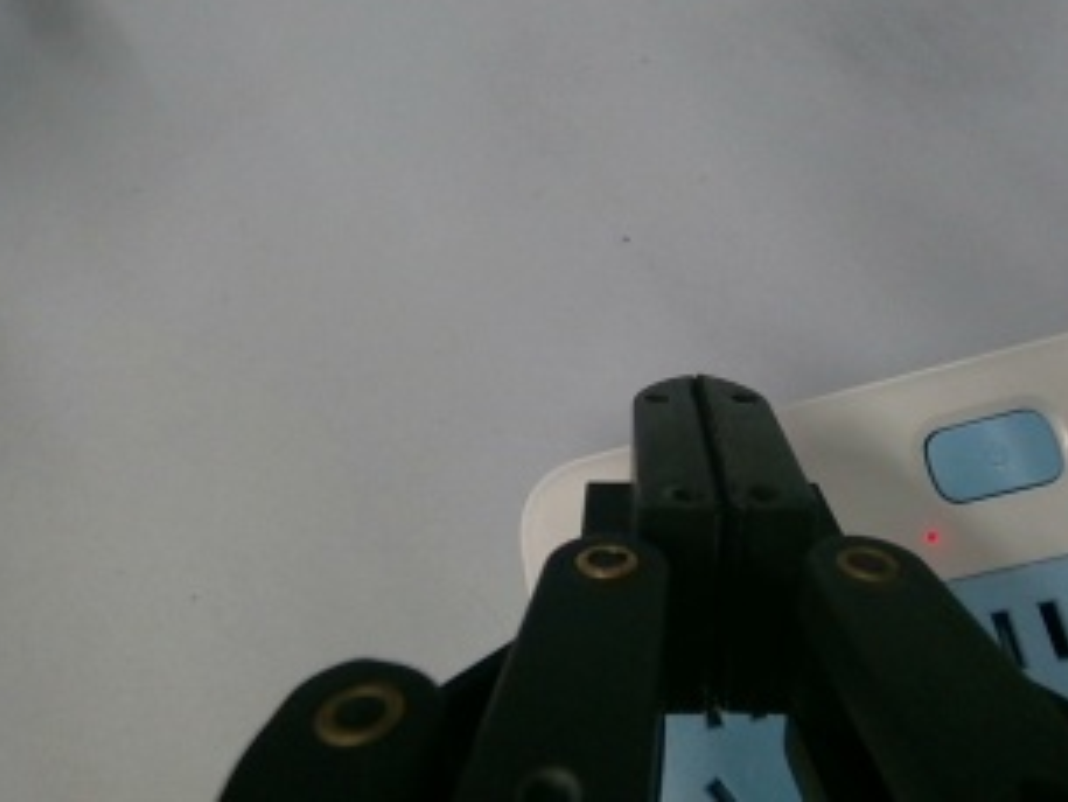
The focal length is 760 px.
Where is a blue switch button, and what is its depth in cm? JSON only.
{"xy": [996, 457], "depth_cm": 11.1}
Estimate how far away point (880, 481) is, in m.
0.114
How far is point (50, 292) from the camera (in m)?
0.211
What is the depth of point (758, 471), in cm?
7.8
